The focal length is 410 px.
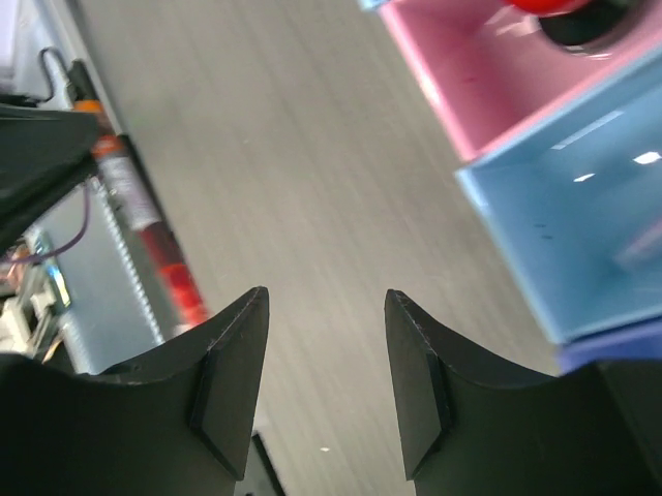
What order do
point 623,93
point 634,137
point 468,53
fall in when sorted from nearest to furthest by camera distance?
1. point 623,93
2. point 634,137
3. point 468,53

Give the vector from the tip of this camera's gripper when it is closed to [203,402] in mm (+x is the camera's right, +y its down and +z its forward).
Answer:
(-22, 12, -73)

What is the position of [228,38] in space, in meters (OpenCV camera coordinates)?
(-0.088, -0.176, 0.338)

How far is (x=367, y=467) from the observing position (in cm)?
33.6

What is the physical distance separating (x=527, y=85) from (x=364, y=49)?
106 millimetres

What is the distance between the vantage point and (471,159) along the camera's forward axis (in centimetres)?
15.7

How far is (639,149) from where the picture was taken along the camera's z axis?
0.577 ft

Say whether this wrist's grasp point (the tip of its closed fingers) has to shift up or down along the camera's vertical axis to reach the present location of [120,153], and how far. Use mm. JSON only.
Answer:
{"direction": "up", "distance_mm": 54}

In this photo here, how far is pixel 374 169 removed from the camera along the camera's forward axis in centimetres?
27.1

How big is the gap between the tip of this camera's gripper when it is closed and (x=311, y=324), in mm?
201

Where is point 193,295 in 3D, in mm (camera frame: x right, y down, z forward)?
(-50, 17, 147)

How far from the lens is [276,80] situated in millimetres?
312

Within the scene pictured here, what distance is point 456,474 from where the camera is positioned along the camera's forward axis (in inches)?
2.72

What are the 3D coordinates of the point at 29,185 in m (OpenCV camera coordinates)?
(-0.109, -0.022, 0.144)

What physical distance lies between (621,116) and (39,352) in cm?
108.9

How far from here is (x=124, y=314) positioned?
2.014 feet

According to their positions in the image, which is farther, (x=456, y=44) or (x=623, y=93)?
(x=456, y=44)

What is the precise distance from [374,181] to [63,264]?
0.73 m

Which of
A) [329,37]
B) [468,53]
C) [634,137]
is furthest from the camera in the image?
[329,37]

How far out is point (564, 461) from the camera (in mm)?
39

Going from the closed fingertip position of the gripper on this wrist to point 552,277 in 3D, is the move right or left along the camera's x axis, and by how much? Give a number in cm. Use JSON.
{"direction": "right", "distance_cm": 9.0}

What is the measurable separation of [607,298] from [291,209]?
228mm

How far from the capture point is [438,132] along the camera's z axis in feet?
0.78

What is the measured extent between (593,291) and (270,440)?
0.36 m

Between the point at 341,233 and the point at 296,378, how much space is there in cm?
15.6

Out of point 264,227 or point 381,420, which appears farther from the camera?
point 264,227
